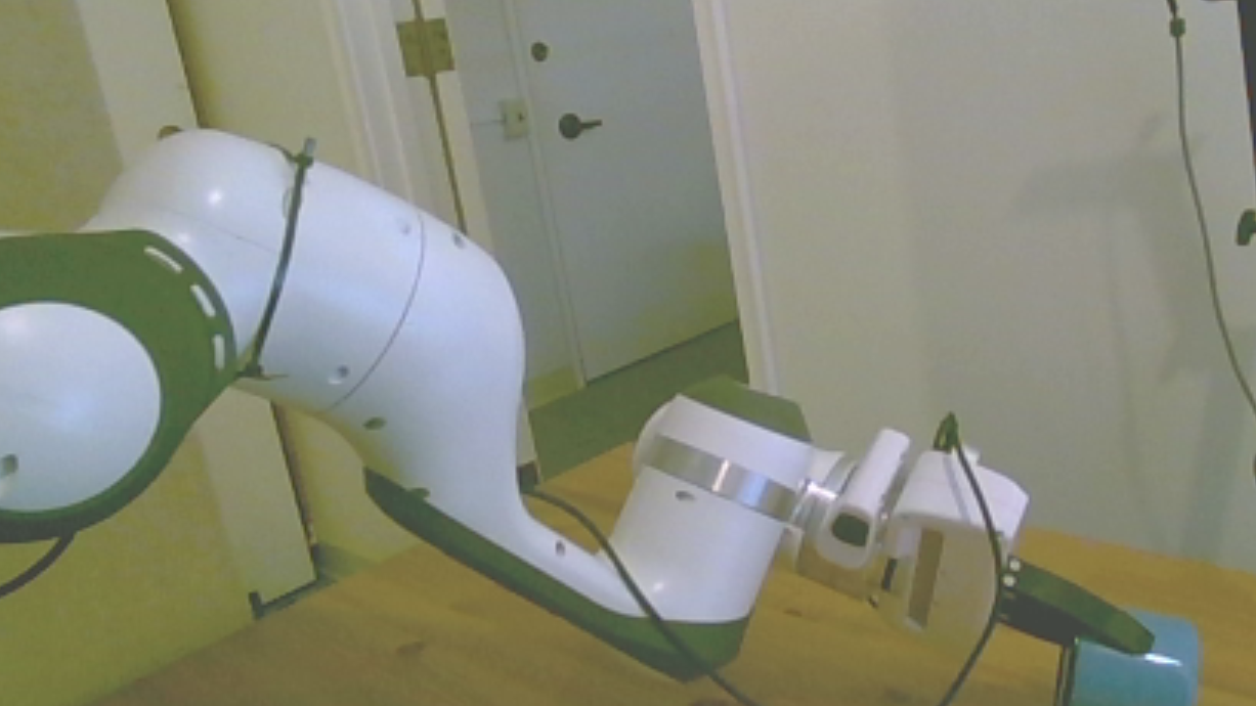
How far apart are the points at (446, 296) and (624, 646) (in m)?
0.23
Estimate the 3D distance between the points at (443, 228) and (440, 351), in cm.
6.3
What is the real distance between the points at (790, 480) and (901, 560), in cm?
10.5
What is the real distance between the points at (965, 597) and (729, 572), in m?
0.17
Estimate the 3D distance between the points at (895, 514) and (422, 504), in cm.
27.6
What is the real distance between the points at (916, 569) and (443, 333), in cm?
36.3
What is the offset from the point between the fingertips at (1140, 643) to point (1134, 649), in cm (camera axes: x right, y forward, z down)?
-0.7, -1.3, 0.0
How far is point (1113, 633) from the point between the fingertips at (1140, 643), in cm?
2.5
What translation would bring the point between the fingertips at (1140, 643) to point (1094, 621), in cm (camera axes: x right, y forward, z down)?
-3.1, -0.9, -1.6
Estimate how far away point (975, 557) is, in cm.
73.2
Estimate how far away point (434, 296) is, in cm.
55.3
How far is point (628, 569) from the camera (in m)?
0.69
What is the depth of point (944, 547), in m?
0.74
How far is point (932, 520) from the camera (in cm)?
71.3
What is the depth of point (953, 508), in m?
0.70
